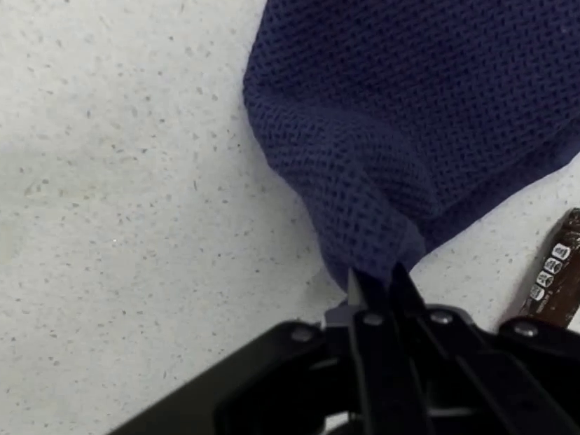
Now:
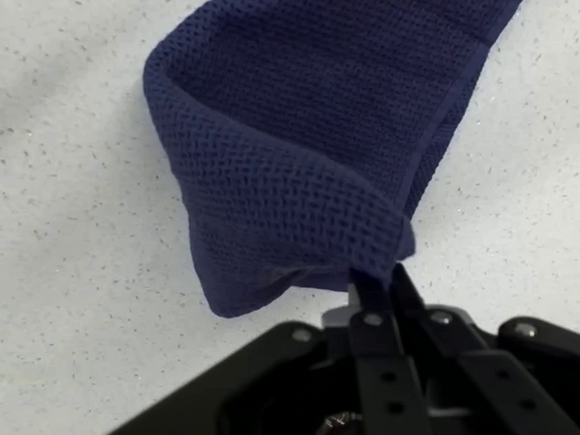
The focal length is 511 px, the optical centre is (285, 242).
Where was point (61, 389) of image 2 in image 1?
[178, 213]
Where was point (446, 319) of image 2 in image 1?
on the gripper
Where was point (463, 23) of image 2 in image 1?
out of view
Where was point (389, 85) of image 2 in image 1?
out of view
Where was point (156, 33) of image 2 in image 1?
out of view
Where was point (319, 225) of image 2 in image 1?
moved
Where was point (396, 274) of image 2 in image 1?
on the gripper
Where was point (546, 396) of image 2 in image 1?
on the gripper
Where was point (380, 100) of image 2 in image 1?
out of view
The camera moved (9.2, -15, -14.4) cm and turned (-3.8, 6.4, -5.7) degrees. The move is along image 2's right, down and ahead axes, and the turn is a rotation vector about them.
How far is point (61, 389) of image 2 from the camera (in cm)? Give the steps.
Same point in image 1: (178, 213)
Lens distortion: small
Without the rotation = (178, 213) rotated by (3.8, -6.4, 5.7) degrees = (121, 164)
Shift in y = 164 - 389 = -225 px
Pixels from centre = 164 - 242 = -78 px
Depth = (focal length * move down - pixels from centre * move ahead) / shift = (511 * (-15) - (-78) * (-14.4)) / (-225) = (-7665 - 1123.2) / (-225) = -8788.2 / (-225) = 39.1 cm
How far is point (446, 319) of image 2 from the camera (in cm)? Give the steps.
Same point in image 1: it moves with the camera, so can't triangulate
Depth by eye ≈ 12.6 cm
